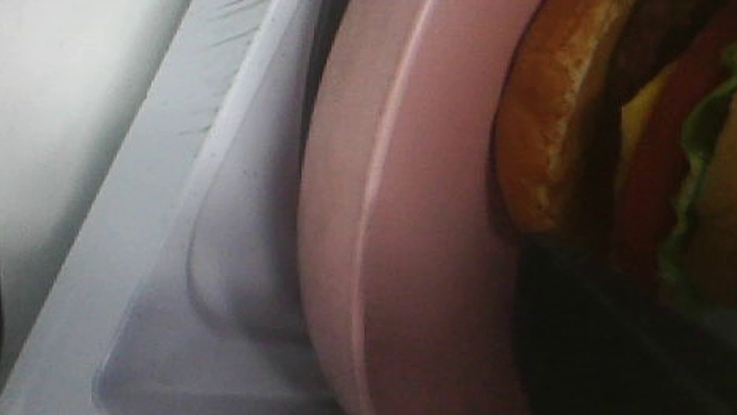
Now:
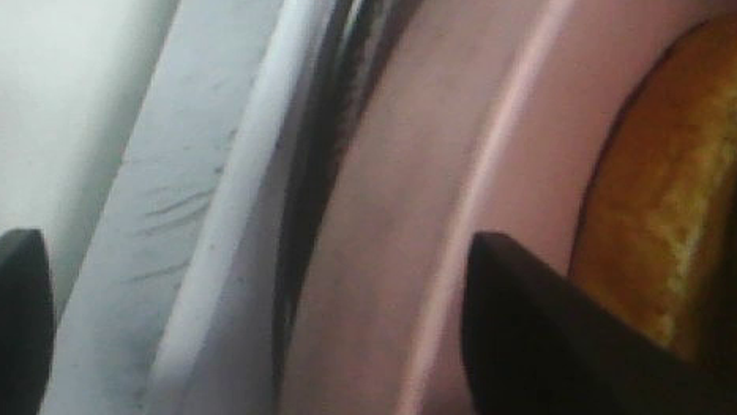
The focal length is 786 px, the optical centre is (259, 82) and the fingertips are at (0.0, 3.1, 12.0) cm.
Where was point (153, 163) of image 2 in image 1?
out of view
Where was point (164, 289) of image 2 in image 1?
[238, 46]
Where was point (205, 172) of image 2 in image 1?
out of view
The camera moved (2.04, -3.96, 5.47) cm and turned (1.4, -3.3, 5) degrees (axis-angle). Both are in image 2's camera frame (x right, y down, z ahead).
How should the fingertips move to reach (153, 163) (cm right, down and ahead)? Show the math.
Match in image 1: out of view, so can't triangulate
Estimated depth ≈ 13.4 cm
Right of the camera = (x - centre x) * depth / focal length = (153 - 259) * 13.4 / 786 = -1.8 cm
Down from the camera = (y - centre y) * depth / focal length = (163 - 82) * 13.4 / 786 = 1.4 cm
Offset = (right, down, depth) - fingertips = (-1.8, 1.4, 13.4) - (0.0, 3.1, 12.0) = (-1.8, -1.7, 1.4) cm
Would the fingertips close on that exact spot? no
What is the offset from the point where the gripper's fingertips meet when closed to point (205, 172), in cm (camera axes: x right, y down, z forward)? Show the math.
Match in image 1: out of view, so can't triangulate
Estimated depth ≈ 12.3 cm
Right of the camera = (x - centre x) * depth / focal length = (205 - 259) * 12.3 / 786 = -0.8 cm
Down from the camera = (y - centre y) * depth / focal length = (172 - 82) * 12.3 / 786 = 1.4 cm
Offset = (right, down, depth) - fingertips = (-0.8, 1.4, 12.3) - (0.0, 3.1, 12.0) = (-0.8, -1.7, 0.3) cm
Would the fingertips close on that exact spot? maybe
